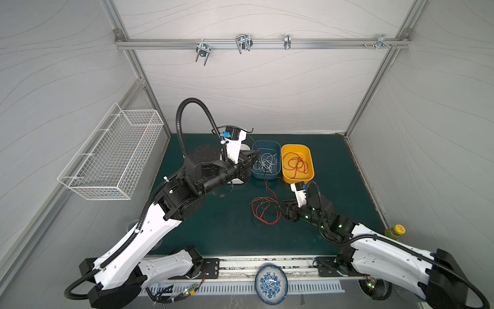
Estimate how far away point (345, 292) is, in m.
0.707
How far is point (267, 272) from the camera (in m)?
0.723
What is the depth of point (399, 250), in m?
0.486
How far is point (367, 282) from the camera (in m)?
0.740
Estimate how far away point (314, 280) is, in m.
0.734
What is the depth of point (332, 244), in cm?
57.8
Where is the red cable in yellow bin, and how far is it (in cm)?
(291, 160), 109.7 cm
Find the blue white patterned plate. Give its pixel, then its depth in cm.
(271, 285), 70.9 cm
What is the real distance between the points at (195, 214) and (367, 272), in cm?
58.8
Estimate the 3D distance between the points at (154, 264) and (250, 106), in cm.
86.9
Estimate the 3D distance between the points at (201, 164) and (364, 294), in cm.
79.1
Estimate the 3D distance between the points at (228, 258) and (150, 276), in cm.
36.6
